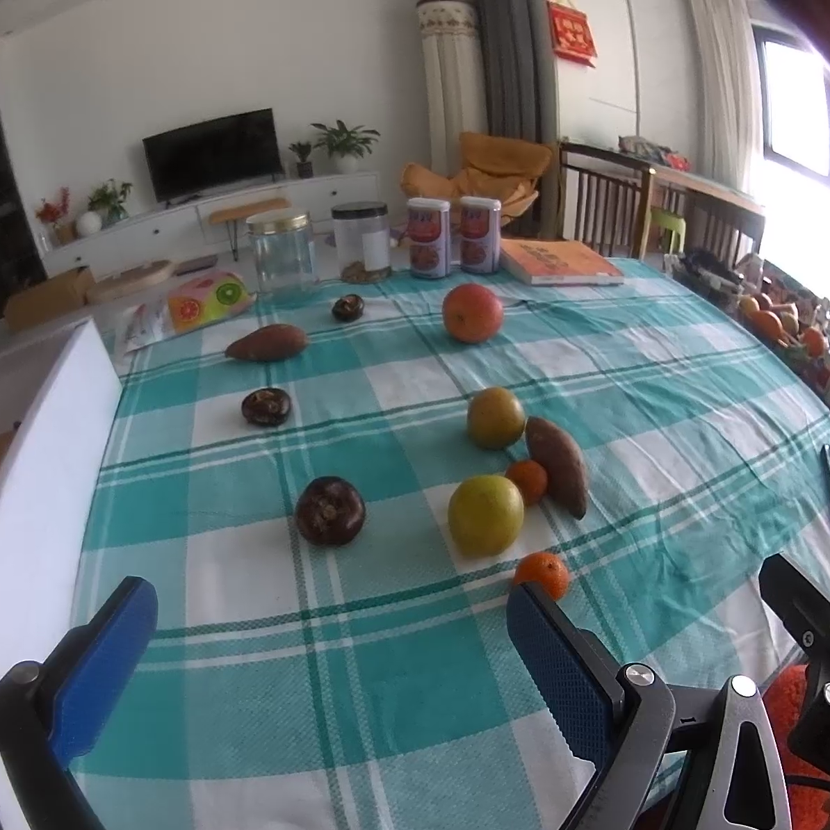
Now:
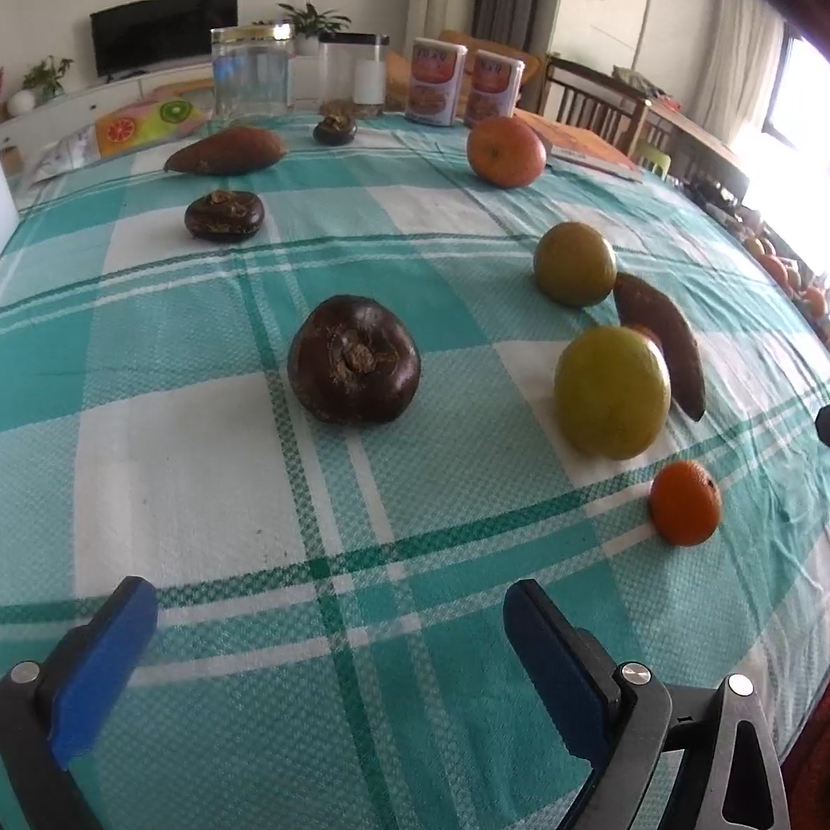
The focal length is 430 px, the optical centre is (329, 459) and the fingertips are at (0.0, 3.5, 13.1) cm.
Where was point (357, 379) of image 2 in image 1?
[326, 523]
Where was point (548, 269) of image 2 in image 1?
[474, 426]
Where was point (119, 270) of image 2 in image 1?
[202, 445]
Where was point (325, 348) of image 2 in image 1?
[310, 508]
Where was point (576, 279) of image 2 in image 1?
[491, 432]
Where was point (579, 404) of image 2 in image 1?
[459, 527]
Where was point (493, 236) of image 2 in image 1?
[449, 399]
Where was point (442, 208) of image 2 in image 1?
[415, 381]
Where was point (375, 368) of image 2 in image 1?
[336, 517]
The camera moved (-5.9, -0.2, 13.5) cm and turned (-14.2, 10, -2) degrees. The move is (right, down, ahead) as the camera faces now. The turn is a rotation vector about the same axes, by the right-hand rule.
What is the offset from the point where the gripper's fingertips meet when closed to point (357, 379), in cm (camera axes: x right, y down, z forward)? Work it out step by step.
Same point in image 1: (326, 523)
Lens distortion: small
Without the rotation = (326, 523) rotated by (14.2, -10, 2) degrees = (250, 414)
Parallax in x = 250 - 357 = -107 px
Pixels from centre = 250 - 329 = -79 px
Depth = (focal length * move right - pixels from centre * move ahead) / parallax = (430 * (-5.9) - (-79) * 13.5) / (-107) = (-2537 - (-1066.5)) / (-107) = -1470.5 / (-107) = 13.7 cm
Right of the camera = (x - centre x) * depth / focal length = (357 - 329) * 13.7 / 430 = 0.9 cm
Down from the camera = (y - centre y) * depth / focal length = (379 - 459) * 13.7 / 430 = -2.5 cm
Offset = (right, down, depth) - fingertips = (0.9, -2.5, 13.7) - (0.0, 3.5, 13.1) = (0.9, -6.0, 0.6) cm
If I closed now, would that point be between the fingertips? no
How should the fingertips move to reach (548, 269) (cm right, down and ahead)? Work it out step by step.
Same point in image 1: (474, 426)
Lens distortion: too large to triangulate
Estimated depth: about 19.2 cm
Right of the camera: about 11.8 cm
Down from the camera: about -10.1 cm
Offset = (right, down, depth) - fingertips = (11.8, -10.1, 19.2) - (0.0, 3.5, 13.1) = (11.8, -13.6, 6.1) cm
If I closed now, would that point be between the fingertips? no
